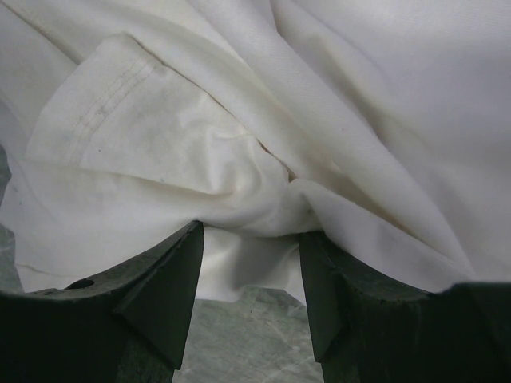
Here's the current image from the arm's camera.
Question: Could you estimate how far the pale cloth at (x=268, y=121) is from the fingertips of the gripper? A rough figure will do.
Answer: 0.05 m

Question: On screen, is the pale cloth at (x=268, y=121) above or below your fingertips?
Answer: above

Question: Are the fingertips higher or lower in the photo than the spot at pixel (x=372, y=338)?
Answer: higher

